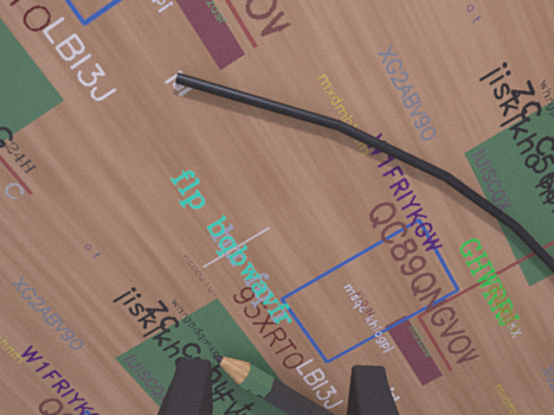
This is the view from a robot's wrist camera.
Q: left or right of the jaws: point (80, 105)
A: Going by the photo, left.
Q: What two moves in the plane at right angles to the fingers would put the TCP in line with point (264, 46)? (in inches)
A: I'd say 0.3 in left and 3.1 in up.
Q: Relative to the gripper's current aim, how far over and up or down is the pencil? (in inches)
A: I'd say 0.2 in left and 2.1 in down.
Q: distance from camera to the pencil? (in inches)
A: Close to 8.3 in.
